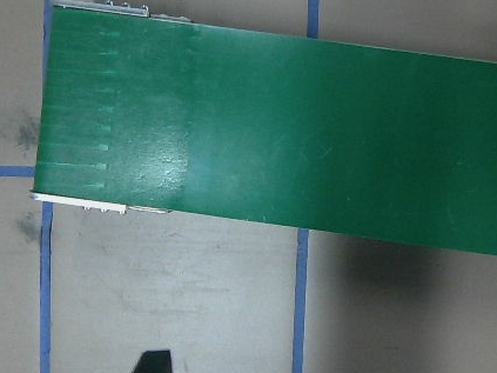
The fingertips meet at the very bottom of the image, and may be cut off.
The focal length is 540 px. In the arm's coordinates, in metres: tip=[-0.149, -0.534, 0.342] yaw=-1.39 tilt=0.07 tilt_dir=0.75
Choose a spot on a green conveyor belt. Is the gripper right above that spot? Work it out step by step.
Green conveyor belt: pixel (365, 141)
Going straight down, the gripper lands at: (320, 219)
Offset right in the image: about 0.036 m
Offset up in the image: about 0.060 m
Image right, in the arm's axes = (cos(yaw), sin(yaw)) = (cos(-1.39), sin(-1.39)) = (0.180, -0.984)
Image up, in the arm's axes = (-sin(yaw), cos(yaw)) = (0.984, 0.180)
Move = offset right * image right + offset up * image up = 0.036 * (0.180, -0.984) + 0.060 * (0.984, 0.180) = (0.066, -0.025) m
Goal = tip + move = (-0.149, -0.534) + (0.066, -0.025) = (-0.083, -0.559) m
Length of the move = sqrt(0.066^2 + (-0.025)^2) = 0.071 m
Lined up (within 0.02 m)? 0.071 >= 0.02, so no
